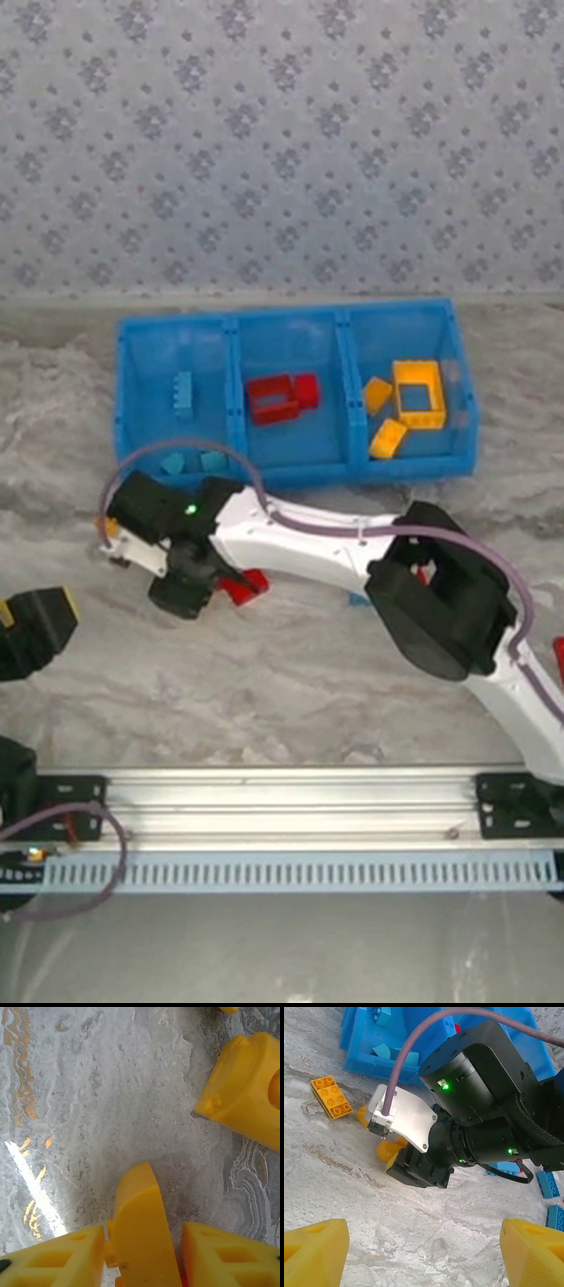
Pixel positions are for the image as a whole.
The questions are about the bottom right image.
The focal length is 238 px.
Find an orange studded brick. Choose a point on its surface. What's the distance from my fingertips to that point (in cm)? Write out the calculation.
Where the fingertips would meet: at (424, 1231), depth ~ 9.3 cm
Orange studded brick: at (331, 1097), depth ~ 33.5 cm
Forward = object depth - fingertip depth = 33.5 - 9.3 = 24.2 cm
Right of the fingertips ~ -12.9 cm
Down from the fingertips ~ -9.9 cm
Distance = sqrt(forward**2 + right**2 + down**2) = sqrt(24.2**2 + (-12.9)**2 + (-9.9)**2) = 29.2 cm
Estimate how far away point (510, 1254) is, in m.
0.08
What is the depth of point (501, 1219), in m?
0.44
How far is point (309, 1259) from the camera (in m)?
0.06
